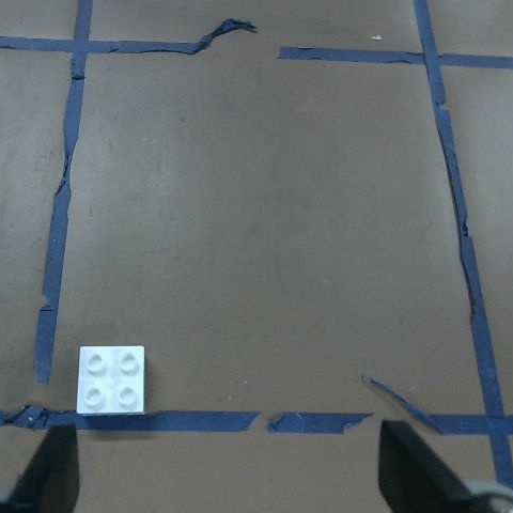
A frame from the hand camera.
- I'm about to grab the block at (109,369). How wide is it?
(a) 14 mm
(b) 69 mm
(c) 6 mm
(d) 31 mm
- d
